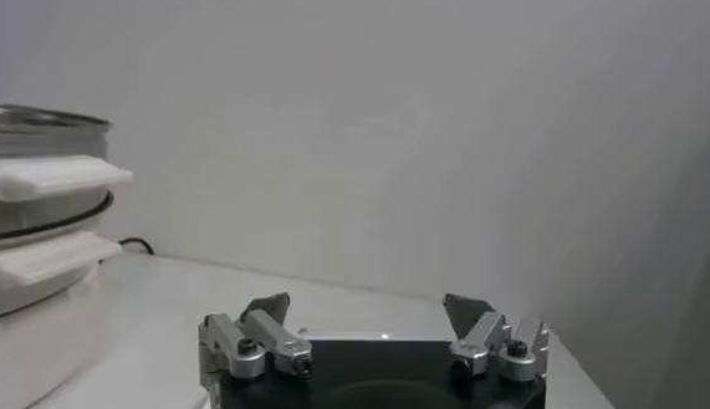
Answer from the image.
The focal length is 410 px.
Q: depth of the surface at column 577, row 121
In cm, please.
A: 55.1 cm
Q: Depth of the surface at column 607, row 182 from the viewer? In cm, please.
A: 56.2 cm
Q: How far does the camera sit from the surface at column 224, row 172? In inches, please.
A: 24.4 in
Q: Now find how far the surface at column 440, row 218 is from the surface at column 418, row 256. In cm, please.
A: 6.7 cm
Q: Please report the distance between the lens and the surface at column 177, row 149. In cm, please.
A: 62.2 cm
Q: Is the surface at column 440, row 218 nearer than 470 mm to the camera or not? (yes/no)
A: No
